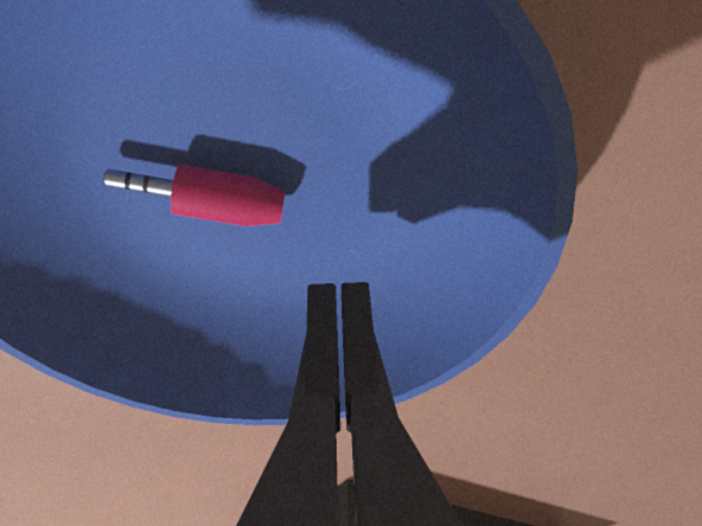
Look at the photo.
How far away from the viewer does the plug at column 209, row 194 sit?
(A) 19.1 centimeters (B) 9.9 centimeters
B
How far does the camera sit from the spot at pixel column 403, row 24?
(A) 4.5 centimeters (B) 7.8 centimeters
B
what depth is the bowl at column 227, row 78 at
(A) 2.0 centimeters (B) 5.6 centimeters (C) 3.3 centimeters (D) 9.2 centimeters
D
